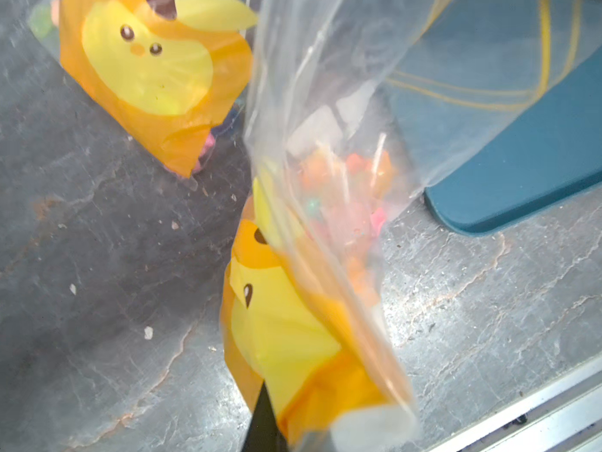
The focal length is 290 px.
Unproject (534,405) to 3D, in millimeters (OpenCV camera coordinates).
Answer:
(176, 127, 235)

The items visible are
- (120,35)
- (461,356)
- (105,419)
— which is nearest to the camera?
(120,35)

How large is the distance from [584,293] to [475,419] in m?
0.13

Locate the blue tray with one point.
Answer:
[562,141]

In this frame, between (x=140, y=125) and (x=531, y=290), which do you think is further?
(x=531, y=290)

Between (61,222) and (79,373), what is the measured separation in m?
0.10

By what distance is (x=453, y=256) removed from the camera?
9.10 inches

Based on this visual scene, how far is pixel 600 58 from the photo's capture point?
0.834 ft

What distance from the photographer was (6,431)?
187 mm

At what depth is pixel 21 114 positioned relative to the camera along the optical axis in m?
0.20

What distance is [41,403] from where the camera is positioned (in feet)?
0.62

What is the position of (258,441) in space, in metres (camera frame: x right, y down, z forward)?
(-0.009, 0.044, 0.064)

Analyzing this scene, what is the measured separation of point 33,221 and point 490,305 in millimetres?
341

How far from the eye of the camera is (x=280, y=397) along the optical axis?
0.07m

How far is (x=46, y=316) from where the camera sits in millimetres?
192

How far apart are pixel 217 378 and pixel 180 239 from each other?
9.6cm

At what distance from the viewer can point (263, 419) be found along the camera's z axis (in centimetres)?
7.0

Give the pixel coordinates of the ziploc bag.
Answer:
(319, 74)

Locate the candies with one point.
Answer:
(347,186)

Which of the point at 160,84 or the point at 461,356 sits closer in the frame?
the point at 160,84
